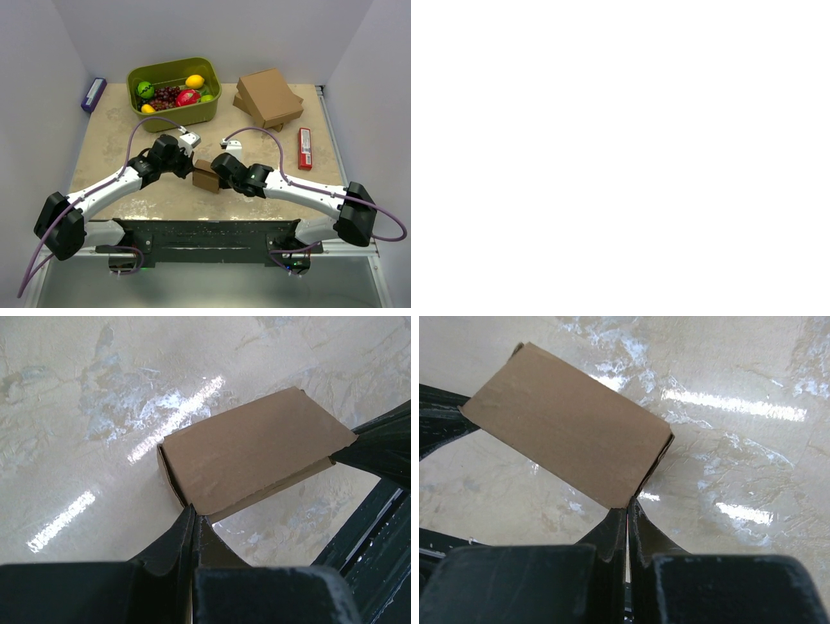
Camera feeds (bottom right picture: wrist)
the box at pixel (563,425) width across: 6 cm.
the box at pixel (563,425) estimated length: 11 cm.
